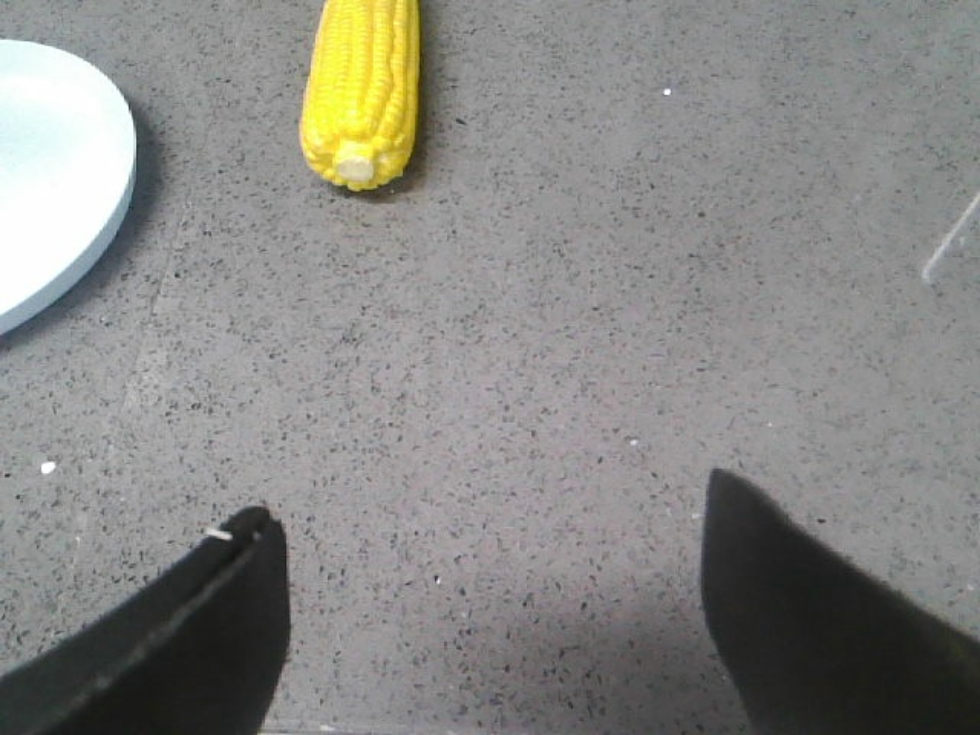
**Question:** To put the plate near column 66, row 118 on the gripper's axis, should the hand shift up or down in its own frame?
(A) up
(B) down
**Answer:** (A)

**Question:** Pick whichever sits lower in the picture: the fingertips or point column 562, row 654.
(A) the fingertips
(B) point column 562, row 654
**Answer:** (B)

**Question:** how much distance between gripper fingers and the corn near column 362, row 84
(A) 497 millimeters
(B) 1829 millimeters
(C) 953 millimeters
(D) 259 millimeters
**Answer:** (D)

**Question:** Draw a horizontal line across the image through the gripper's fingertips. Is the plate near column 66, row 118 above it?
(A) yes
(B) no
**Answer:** (A)

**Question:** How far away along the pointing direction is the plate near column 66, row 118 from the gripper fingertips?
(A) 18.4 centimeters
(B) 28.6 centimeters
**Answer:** (B)

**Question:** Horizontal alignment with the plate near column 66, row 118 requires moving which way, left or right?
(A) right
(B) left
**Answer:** (B)

